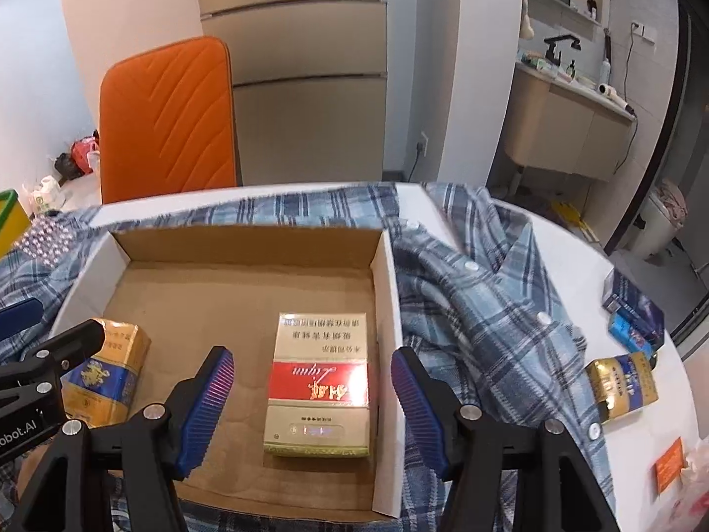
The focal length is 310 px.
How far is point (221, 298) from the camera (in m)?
0.23
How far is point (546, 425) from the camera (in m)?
0.06
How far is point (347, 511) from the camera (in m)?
0.13
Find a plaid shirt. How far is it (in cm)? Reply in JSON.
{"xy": [474, 325], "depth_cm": 16.8}
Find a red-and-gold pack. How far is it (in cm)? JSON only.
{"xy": [317, 413], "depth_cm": 15.0}
